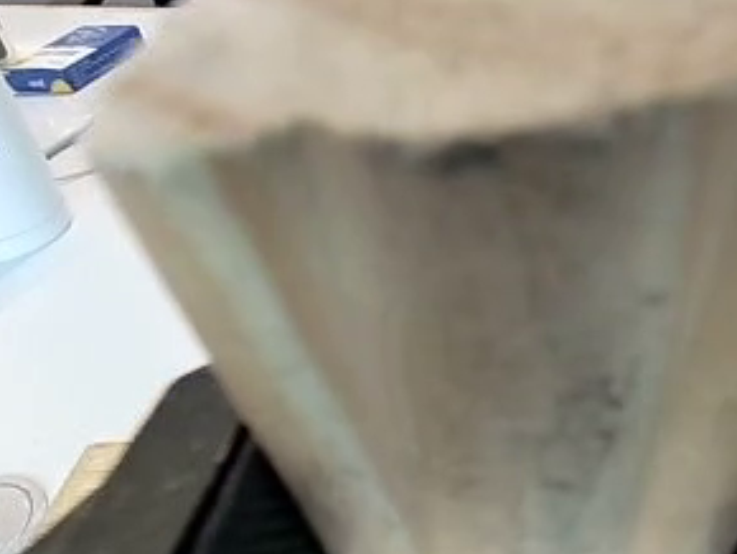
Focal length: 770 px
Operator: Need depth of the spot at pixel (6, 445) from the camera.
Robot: approx. 336 millimetres
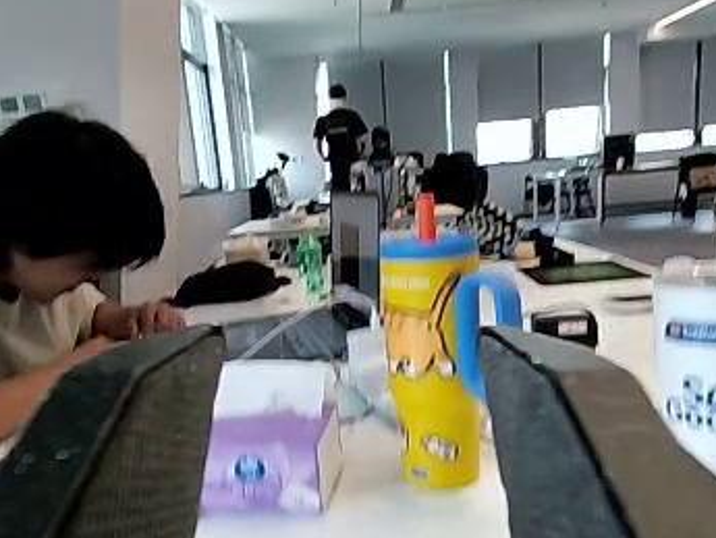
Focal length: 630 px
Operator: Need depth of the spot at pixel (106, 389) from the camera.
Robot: approx. 68 millimetres
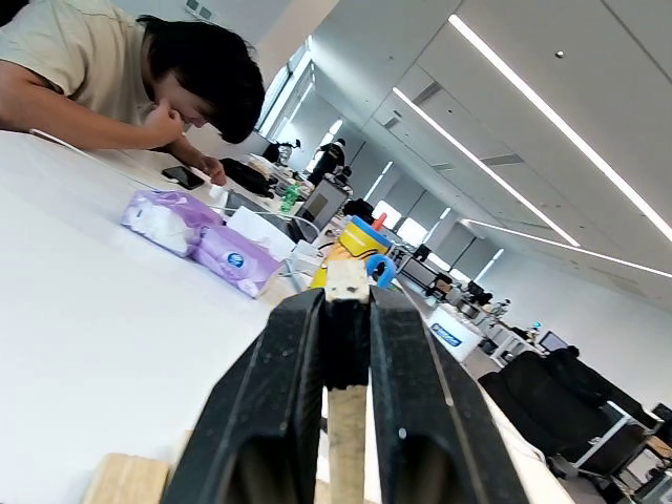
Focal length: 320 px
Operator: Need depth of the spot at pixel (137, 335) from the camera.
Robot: approx. 297 millimetres
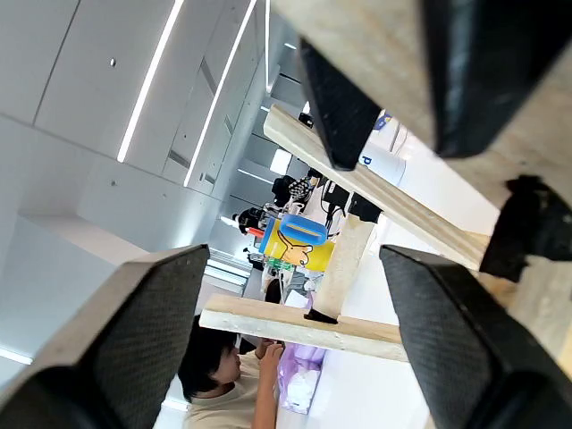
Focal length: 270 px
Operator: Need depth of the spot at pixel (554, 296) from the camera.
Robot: approx. 61 millimetres
